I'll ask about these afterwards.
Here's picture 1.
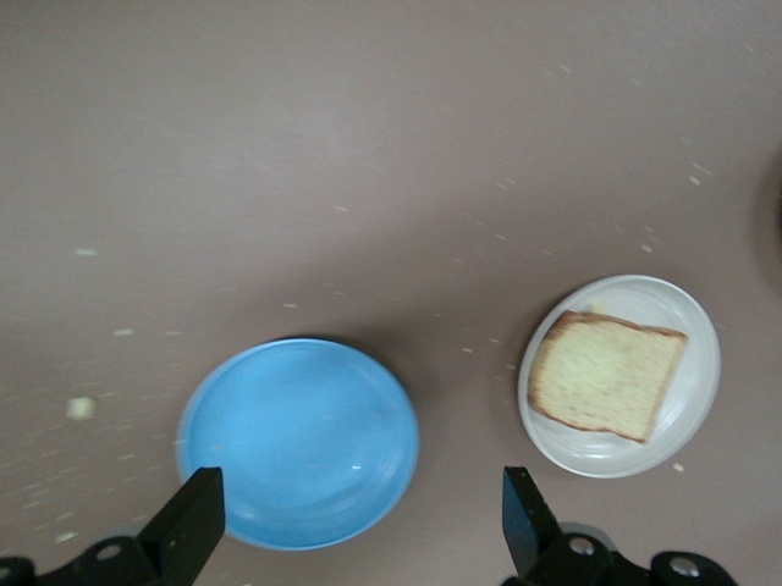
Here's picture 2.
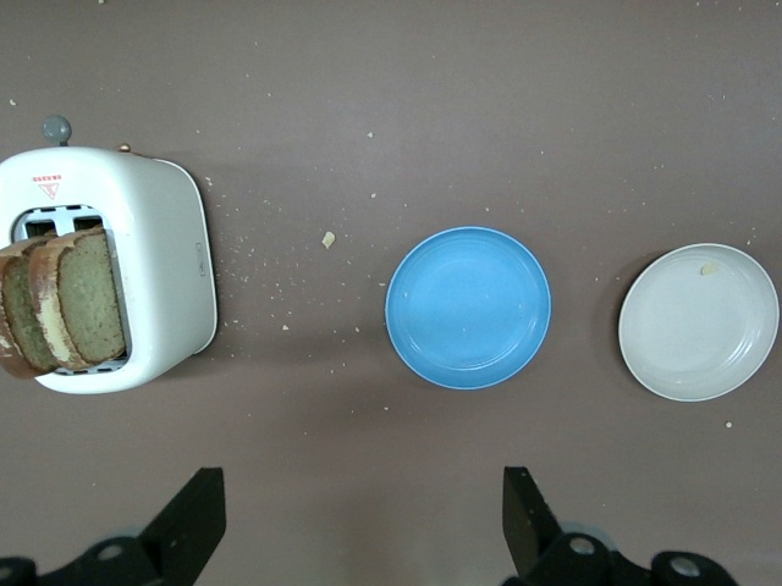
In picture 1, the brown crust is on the right.
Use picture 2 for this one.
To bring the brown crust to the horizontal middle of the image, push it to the right.
